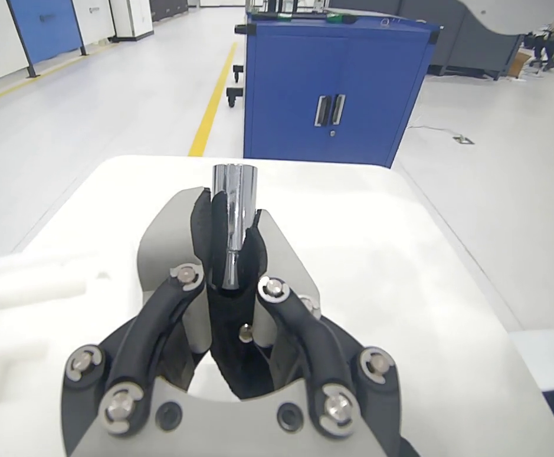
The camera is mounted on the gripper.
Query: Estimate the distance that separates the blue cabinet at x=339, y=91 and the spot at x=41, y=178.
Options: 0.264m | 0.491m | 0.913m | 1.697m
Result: 1.697m
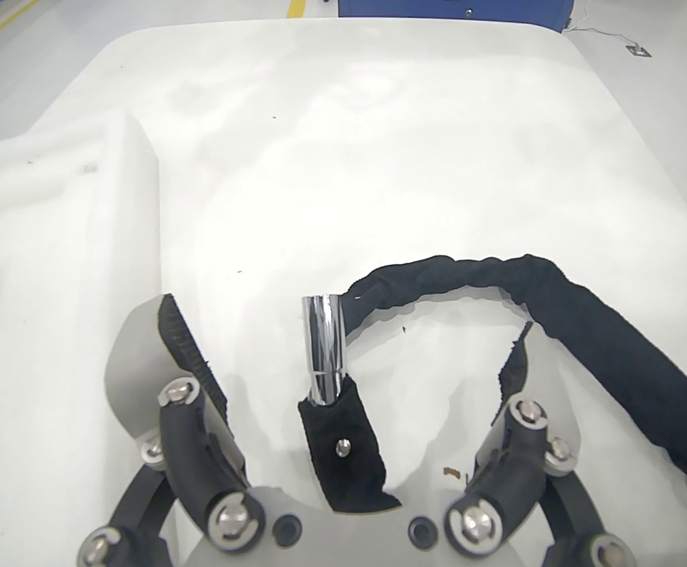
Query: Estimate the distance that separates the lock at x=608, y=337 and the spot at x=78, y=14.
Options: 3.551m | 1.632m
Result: 3.551m
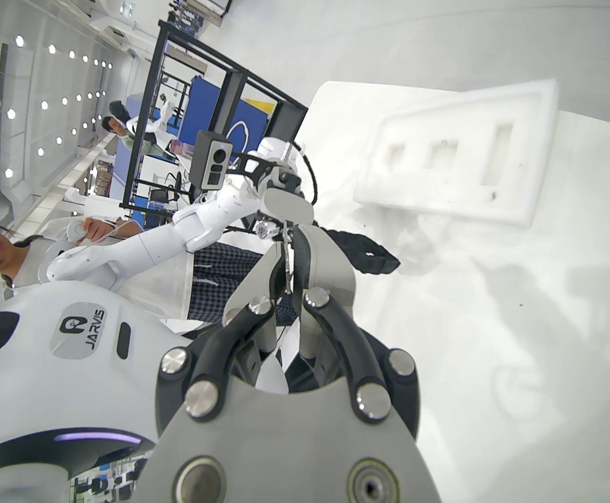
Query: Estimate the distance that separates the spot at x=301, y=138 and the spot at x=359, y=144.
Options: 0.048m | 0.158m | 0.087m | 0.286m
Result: 0.286m
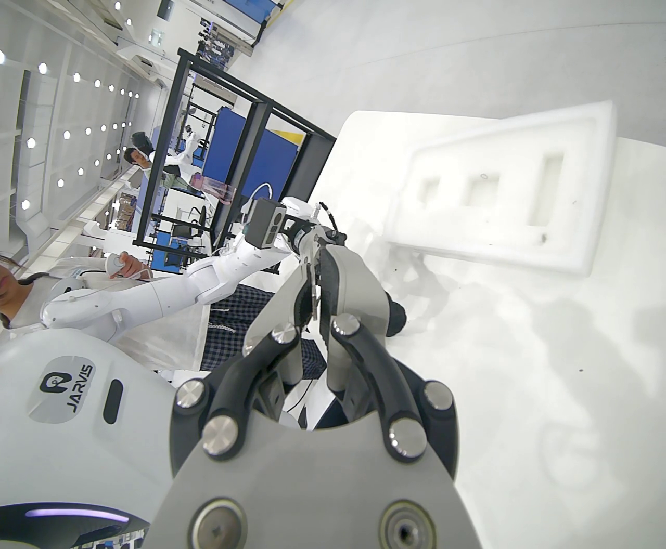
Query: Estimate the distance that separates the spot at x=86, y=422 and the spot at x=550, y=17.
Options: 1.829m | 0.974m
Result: 1.829m
